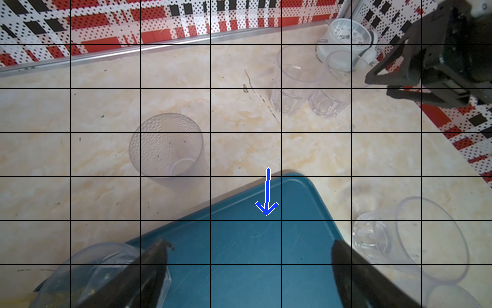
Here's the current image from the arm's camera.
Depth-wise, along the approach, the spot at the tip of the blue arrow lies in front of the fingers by 5 inches.
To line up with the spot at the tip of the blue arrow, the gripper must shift right.
